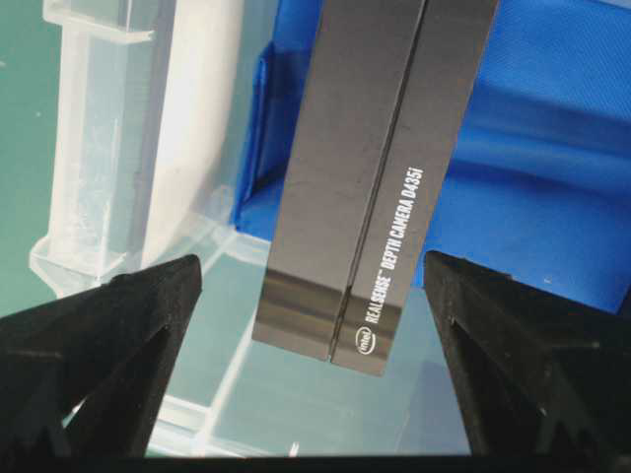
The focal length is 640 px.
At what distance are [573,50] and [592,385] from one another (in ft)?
0.746

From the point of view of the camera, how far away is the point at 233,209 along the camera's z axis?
316 millimetres

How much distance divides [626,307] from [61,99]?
26.2 cm

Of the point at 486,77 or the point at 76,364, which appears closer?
the point at 76,364

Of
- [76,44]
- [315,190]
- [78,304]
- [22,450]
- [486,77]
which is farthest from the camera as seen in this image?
[486,77]

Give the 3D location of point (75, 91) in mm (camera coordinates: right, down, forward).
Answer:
(-65, -42, 175)

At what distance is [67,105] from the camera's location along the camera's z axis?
0.177 meters

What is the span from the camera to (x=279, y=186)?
31.4 centimetres

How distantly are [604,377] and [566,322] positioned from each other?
0.75 inches

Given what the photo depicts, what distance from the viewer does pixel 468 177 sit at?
30.0 centimetres

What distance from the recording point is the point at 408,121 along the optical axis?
20.8 centimetres

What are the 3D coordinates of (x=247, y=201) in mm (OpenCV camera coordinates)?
(-32, -22, 317)

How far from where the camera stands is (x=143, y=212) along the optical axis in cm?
20.9

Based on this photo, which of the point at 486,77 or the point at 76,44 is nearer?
the point at 76,44

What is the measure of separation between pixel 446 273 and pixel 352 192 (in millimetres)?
82

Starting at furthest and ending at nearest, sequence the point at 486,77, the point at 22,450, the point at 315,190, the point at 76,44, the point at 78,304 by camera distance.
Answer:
the point at 486,77 > the point at 315,190 > the point at 76,44 > the point at 78,304 > the point at 22,450

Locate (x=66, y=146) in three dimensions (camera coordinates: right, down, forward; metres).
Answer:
(-0.070, -0.028, 0.182)

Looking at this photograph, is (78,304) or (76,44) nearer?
(78,304)

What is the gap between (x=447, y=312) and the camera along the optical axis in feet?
0.480

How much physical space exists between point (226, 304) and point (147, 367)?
0.182 m

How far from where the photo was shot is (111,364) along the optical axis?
0.114 meters

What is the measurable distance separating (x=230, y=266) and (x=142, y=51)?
0.551 feet

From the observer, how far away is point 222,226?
0.311 m
